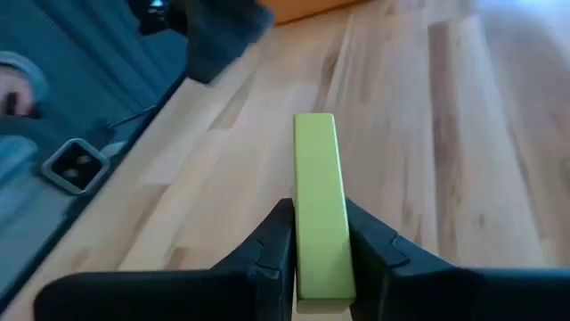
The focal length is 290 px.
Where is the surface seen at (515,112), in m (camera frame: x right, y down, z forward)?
(0.147, -0.032, 0.188)

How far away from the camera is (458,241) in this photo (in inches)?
5.88

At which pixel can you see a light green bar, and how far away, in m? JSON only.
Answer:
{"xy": [318, 201], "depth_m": 0.083}

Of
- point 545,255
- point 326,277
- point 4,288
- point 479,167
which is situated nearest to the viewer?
point 326,277

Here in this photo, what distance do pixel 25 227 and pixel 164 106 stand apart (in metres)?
0.195

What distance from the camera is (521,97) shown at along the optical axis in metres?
0.194

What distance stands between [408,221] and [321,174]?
0.102 meters

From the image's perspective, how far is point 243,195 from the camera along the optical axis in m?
0.224

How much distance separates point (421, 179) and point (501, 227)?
0.048 meters

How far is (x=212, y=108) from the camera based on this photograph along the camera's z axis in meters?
0.331

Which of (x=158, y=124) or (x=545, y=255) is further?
(x=158, y=124)

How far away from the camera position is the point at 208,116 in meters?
0.322

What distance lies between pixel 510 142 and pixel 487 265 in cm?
8.3

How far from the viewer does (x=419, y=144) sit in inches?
7.79

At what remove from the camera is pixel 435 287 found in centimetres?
4.2

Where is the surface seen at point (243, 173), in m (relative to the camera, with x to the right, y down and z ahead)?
(-0.039, 0.010, 0.241)

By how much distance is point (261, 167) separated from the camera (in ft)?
0.784

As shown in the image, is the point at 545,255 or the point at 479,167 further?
the point at 479,167
